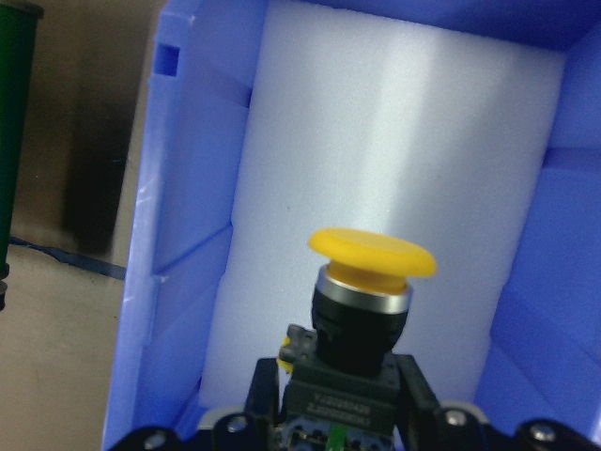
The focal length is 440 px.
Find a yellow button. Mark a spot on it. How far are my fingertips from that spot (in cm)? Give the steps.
Where the fingertips would meet: at (334, 382), depth: about 16.0 cm
Yellow button: at (370, 262), depth: about 12.5 cm
Ahead = object depth - fingertip depth = 12.5 - 16.0 = -3.5 cm
Right of the fingertips: about 0.8 cm
Down from the fingertips: about -4.7 cm
Distance = sqrt(ahead^2 + right^2 + down^2) = sqrt((-3.5)^2 + 0.8^2 + (-4.7)^2) = 5.9 cm
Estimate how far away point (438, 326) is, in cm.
26.3
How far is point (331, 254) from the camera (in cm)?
13.1
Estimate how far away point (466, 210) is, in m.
0.25
